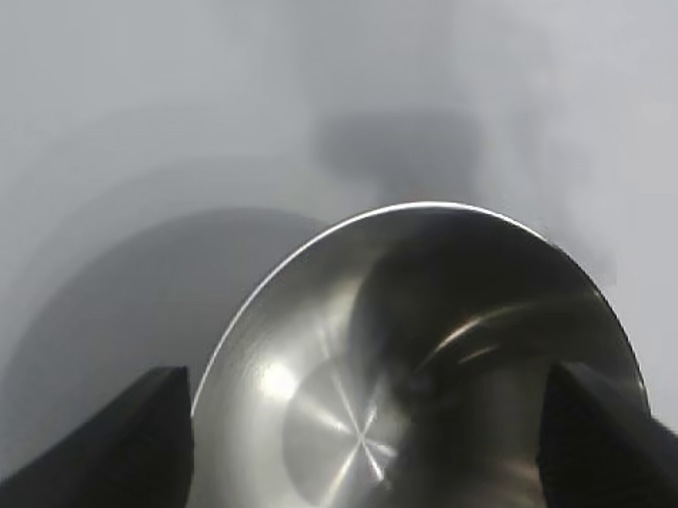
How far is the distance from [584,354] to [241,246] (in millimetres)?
173

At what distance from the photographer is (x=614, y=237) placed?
448 millimetres

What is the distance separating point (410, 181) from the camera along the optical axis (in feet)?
1.346

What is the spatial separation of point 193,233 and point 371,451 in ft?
0.451

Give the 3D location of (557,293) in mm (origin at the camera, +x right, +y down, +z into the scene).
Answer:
(101, 18, 340)

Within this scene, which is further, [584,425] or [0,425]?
[0,425]

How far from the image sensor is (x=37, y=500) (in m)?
0.083

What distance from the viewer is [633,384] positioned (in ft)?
1.077

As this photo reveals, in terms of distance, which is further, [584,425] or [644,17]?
[644,17]

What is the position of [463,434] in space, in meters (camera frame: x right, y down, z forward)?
(0.061, 0.089, 0.363)

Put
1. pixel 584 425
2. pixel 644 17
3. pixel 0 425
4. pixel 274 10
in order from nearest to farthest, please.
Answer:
pixel 584 425
pixel 0 425
pixel 274 10
pixel 644 17

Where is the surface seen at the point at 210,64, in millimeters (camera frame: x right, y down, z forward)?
(-65, -95, 377)

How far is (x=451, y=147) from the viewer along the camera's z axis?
42.0 cm

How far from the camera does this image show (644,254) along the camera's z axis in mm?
455

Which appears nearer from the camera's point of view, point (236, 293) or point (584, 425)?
point (584, 425)

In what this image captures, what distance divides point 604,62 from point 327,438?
29.2cm

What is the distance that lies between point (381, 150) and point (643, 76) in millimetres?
193

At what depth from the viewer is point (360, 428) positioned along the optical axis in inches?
14.31

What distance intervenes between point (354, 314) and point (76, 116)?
15.8 centimetres

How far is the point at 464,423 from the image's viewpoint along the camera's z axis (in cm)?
36.4

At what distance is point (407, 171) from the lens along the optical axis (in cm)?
41.0

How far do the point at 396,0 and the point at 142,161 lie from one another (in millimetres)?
177

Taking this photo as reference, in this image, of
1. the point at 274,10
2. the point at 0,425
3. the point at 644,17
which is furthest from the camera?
the point at 644,17
